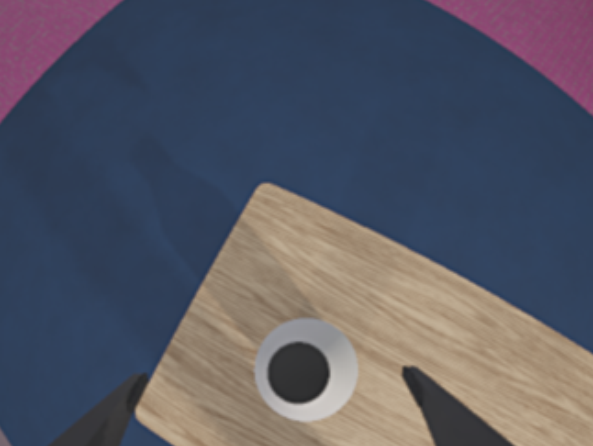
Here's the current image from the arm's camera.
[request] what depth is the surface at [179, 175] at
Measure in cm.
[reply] about 41.5 cm
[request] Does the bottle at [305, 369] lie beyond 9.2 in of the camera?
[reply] no
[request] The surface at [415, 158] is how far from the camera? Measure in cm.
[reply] about 39.6 cm
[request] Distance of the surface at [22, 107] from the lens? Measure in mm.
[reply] about 492 mm
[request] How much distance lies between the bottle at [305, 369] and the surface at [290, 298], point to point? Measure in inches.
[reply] about 7.3 in
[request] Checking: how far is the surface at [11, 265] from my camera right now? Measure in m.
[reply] about 0.405 m
